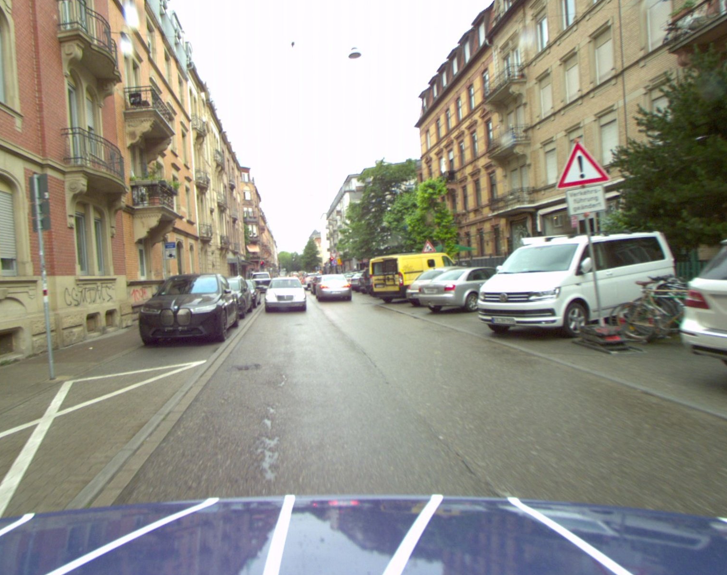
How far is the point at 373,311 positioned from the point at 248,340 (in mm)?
7699

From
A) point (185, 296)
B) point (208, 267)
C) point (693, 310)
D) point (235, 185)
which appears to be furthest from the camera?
point (235, 185)

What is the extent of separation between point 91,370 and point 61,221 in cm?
452

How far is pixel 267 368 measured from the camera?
764 centimetres

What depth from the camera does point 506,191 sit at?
98.1 ft

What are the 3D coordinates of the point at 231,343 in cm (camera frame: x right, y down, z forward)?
(-335, 142, 1050)

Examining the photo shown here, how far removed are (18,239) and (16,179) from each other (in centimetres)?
130

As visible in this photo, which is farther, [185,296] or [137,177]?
[137,177]

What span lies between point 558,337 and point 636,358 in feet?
7.01

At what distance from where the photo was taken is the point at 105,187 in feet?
36.4

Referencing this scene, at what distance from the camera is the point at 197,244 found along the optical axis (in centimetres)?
2570

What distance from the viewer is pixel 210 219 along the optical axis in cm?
3034

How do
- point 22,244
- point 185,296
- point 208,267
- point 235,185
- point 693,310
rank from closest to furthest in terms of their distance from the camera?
point 693,310
point 22,244
point 185,296
point 208,267
point 235,185

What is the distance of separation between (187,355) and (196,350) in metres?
0.43

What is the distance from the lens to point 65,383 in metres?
6.54

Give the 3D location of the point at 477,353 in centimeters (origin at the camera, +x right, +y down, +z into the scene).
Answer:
(207, 125, 884)

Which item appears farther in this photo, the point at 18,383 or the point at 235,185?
the point at 235,185

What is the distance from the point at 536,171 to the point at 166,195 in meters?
20.2

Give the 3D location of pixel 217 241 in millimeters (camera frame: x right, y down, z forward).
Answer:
(-11728, -3680, 33093)

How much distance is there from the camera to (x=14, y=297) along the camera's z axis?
7.87 m

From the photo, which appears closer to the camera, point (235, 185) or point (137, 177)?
point (137, 177)

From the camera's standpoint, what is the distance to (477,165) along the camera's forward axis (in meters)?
33.8

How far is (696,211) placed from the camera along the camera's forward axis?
14.0 metres
